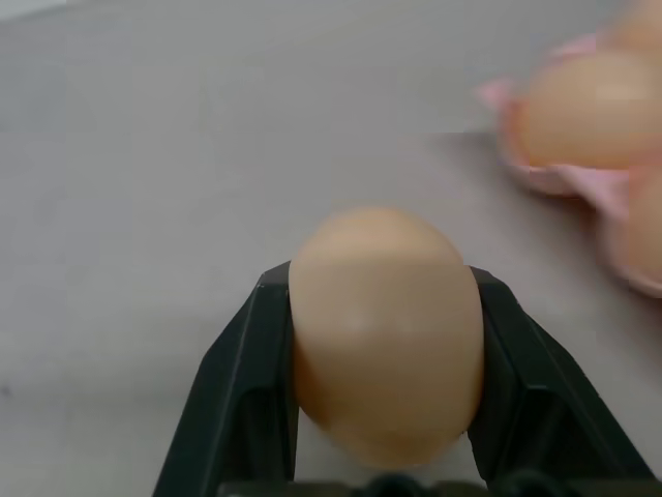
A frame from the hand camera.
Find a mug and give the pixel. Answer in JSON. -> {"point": null}
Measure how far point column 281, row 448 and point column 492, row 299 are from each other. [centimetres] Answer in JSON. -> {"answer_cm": 4.5}
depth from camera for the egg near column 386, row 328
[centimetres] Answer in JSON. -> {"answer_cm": 6.5}
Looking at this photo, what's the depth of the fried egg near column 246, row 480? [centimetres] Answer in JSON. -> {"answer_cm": null}
